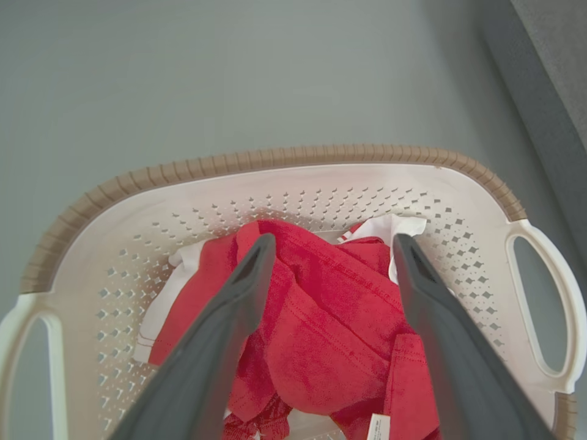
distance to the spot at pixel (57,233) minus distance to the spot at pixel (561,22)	-0.050 m
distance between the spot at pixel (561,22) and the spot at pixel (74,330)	0.446 m
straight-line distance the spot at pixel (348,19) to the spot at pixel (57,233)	0.406 m
